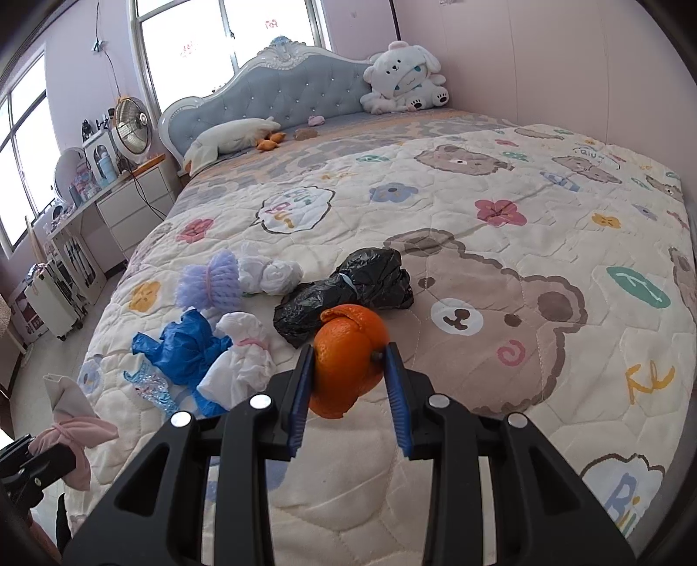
the spot at pixel (500, 417) camera depth: 14.0cm
the spot at pixel (414, 479) camera range: 12.2cm
the spot at pixel (445, 69) depth value: 143.8cm
the spot at pixel (235, 274) depth (from camera): 25.0cm
